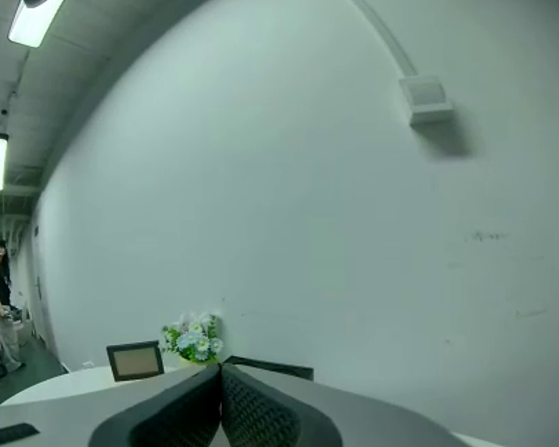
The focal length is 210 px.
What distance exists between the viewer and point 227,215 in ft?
1.698

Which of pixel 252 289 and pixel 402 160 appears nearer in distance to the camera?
pixel 402 160

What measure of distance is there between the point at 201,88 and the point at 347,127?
470 millimetres

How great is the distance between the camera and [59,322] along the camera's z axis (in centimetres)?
110.2

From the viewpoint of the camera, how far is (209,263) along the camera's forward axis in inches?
20.55

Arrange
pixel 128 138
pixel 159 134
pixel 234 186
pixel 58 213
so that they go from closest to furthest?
pixel 234 186, pixel 159 134, pixel 128 138, pixel 58 213

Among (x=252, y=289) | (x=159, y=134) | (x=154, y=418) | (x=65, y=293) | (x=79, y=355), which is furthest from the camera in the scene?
(x=65, y=293)

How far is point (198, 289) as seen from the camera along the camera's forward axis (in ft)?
1.729

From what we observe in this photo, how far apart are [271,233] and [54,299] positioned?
7.599 ft

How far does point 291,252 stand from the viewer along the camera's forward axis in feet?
1.482

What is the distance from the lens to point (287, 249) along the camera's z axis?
0.456 metres

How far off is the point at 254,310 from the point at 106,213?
84.0cm

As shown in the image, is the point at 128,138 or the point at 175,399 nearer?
the point at 175,399

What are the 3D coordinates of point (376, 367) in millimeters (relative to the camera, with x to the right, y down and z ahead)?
(211, 275, 355)

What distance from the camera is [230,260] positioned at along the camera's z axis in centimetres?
50.1

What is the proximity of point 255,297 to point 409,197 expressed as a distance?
38.2cm

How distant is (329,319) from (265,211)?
0.274 metres

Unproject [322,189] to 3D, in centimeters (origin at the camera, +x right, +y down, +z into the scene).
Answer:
(8.9, -7.1, 44.4)

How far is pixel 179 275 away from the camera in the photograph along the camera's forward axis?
1.830 ft

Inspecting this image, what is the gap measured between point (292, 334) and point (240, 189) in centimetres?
36.5

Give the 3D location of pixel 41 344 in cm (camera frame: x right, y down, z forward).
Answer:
(-367.2, 177.4, 154.6)

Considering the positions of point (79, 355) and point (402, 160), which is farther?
point (79, 355)

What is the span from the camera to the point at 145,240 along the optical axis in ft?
2.082
